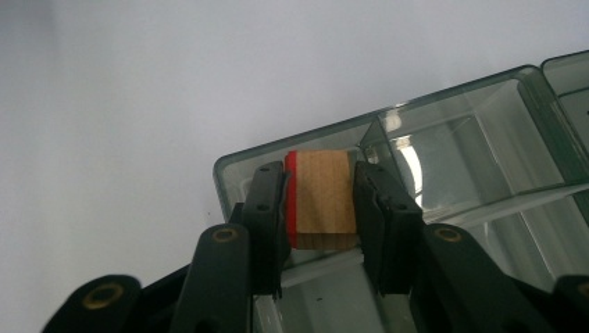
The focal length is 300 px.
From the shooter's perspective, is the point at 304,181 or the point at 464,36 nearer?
the point at 304,181

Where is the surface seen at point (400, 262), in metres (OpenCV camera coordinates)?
(0.025, 0.023, 0.071)

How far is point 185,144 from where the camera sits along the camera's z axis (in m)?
0.16

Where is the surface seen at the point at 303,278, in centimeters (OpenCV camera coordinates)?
(0.4, 5.2, 14.0)

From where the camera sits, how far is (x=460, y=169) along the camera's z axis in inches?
5.83

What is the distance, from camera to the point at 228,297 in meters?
0.05

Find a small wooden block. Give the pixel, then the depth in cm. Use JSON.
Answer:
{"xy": [322, 201], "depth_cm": 8.8}

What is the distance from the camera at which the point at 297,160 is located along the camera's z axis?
9.5cm

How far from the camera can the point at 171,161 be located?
0.511 feet

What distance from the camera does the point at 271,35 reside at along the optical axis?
0.557ft

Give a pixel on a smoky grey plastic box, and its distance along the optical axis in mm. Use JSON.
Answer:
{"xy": [486, 139], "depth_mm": 150}

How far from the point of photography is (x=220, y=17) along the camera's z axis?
17.3 cm

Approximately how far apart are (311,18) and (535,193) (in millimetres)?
142

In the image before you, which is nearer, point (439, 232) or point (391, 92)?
point (439, 232)

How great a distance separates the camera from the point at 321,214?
0.284 feet

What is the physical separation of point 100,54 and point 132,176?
7.6cm

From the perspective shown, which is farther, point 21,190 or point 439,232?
point 21,190

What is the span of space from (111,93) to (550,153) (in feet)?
0.69

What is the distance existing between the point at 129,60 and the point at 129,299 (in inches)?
6.15
